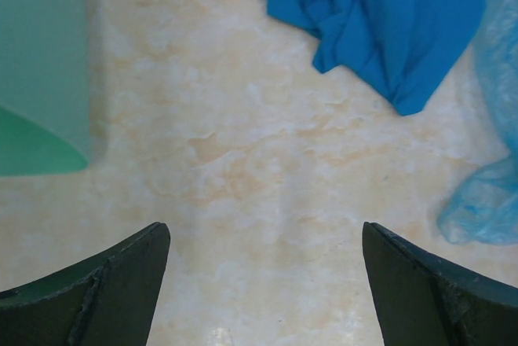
How much reach is still needed along the approach axis to get level with the trash bag near x=512, y=202?
(1) 238 mm
(2) 124 mm
(3) 65 mm
(4) 456 mm
(2)
Should the hand be moved left or right to match up with the trash bag near x=512, y=202?
(1) left
(2) right
(2)
